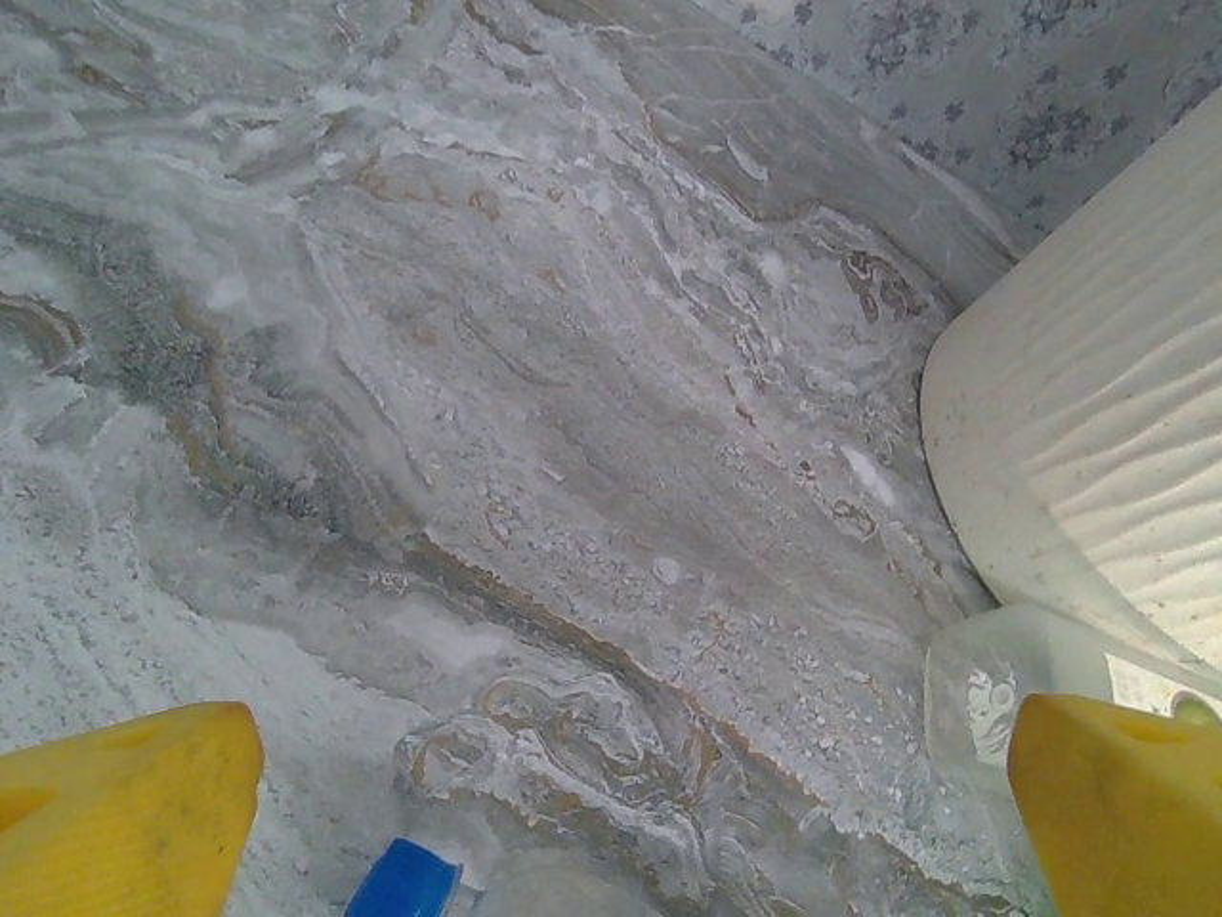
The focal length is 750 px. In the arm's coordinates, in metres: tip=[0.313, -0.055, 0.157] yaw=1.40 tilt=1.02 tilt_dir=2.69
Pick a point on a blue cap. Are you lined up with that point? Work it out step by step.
Blue cap: pixel (405, 883)
Going straight down, the gripper lands at: (420, 816)
Offset right in the image ≈ -0.007 m
Offset up in the image ≈ -0.016 m
Image right, in the arm's axes = (cos(yaw), sin(yaw)) = (cos(1.40), sin(1.40)) = (0.170, 0.985)
Image up, in the arm's axes = (-sin(yaw), cos(yaw)) = (-0.985, 0.170)
Move = offset right × image right + offset up × image up = -0.007 × (0.170, 0.985) + (-0.016) × (-0.985, 0.170) = (0.015, -0.010) m
New position = tip + move = (0.313, -0.055) + (0.015, -0.010) = (0.328, -0.065) m
Distance to move = √(0.015² + (-0.010)²) = 0.018 m
Lined up (within 0.02 m)? 0.018 < 0.02, so yes
